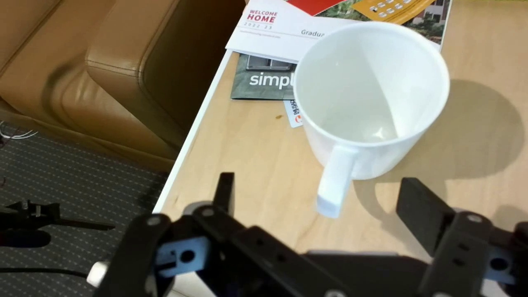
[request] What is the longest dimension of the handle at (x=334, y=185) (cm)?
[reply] 4.2 cm
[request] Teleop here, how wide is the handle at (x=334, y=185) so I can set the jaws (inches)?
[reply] 0.6 in
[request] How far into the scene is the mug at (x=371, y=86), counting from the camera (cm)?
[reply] 23.9 cm
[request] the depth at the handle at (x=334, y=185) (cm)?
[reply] 17.3 cm
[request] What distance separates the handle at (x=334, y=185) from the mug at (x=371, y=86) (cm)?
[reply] 10.7 cm
